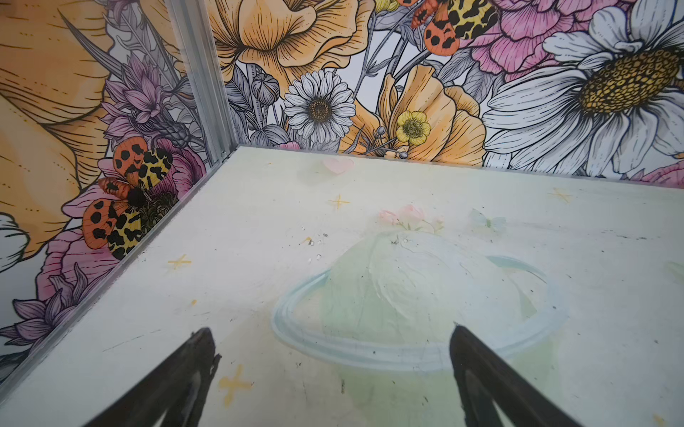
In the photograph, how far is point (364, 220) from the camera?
0.31 m

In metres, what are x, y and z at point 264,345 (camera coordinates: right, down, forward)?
(-0.056, 0.106, 0.194)

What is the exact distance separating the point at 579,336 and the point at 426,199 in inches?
7.61

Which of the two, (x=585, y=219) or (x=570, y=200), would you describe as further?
(x=570, y=200)

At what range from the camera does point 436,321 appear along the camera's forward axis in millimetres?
211

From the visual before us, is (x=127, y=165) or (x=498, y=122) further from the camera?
(x=498, y=122)

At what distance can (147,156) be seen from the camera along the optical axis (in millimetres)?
328

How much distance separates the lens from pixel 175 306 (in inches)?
8.53

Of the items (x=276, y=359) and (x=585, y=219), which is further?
(x=585, y=219)

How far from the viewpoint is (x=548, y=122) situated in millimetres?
384

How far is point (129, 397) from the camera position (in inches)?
2.45

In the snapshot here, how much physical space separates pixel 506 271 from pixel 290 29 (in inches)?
16.46

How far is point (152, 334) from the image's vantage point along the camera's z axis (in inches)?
7.81

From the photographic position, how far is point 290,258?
0.26m

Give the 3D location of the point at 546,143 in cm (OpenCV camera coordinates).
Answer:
(35.9, -9.7, 40.4)

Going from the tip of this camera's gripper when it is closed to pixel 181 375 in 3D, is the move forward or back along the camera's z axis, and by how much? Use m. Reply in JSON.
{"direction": "back", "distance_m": 0.020}

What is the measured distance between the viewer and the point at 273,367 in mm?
183

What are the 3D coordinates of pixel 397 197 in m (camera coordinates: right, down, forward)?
(0.090, -0.011, 0.341)

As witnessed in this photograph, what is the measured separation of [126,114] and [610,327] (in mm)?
543

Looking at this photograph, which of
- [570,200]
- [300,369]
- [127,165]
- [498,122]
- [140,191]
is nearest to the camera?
[300,369]

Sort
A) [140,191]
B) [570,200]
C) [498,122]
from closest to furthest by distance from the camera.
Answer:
[140,191] → [570,200] → [498,122]

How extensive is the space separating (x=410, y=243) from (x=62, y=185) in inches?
14.33

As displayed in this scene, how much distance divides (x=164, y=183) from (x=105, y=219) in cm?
9.5

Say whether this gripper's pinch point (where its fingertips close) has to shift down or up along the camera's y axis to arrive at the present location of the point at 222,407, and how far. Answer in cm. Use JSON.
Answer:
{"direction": "down", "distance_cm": 7.9}

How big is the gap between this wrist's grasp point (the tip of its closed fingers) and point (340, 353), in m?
0.11

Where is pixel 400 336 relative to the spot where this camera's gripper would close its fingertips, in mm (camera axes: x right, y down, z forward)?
(57, 52, 107)

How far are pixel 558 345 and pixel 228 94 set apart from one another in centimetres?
53.9
